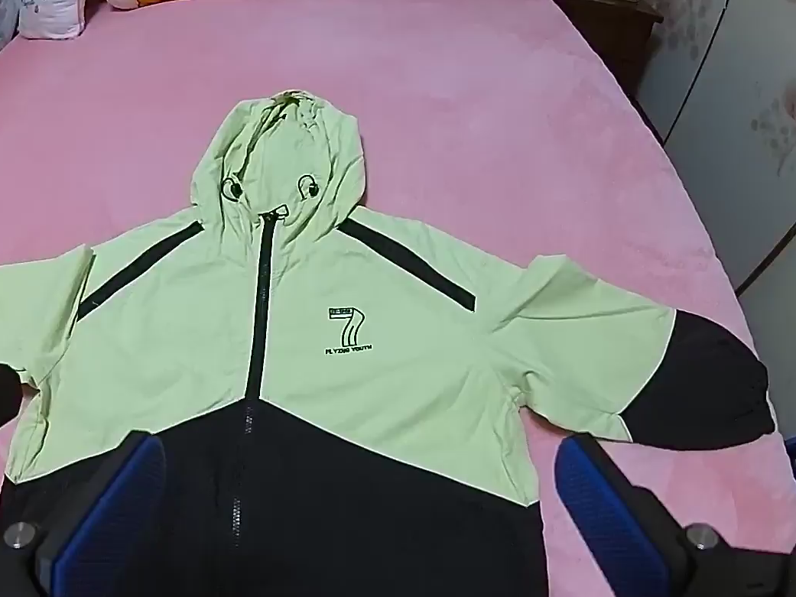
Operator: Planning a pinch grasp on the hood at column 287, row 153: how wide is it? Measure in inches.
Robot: 9.3 in
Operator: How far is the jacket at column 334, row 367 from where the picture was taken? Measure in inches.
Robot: 19.2 in
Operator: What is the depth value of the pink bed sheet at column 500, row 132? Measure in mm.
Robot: 714 mm
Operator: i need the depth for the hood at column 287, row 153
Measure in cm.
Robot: 63.8 cm
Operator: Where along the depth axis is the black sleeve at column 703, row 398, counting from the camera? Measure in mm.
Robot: 439 mm
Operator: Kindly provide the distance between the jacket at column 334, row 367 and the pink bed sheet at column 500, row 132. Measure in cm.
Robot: 48.8 cm
